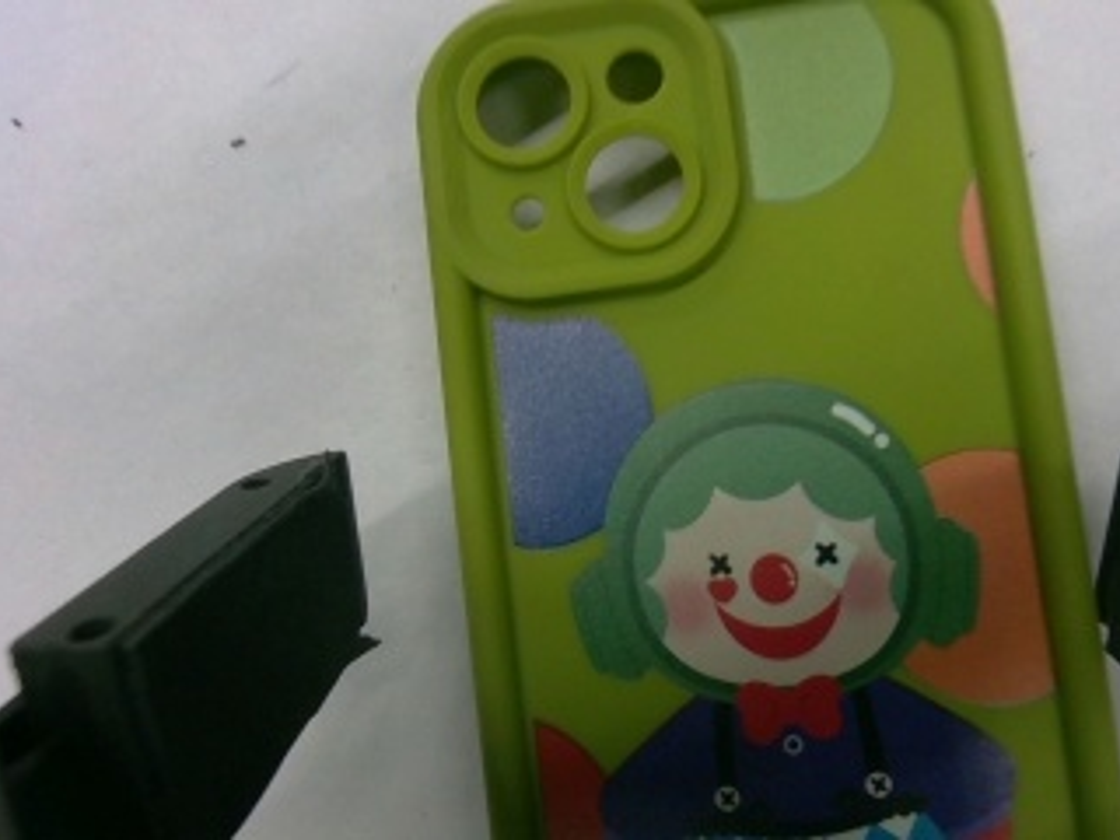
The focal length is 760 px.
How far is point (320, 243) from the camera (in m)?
0.11
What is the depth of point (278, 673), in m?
0.07
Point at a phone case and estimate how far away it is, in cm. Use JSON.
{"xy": [778, 579], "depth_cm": 9.4}
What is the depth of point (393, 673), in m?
0.11
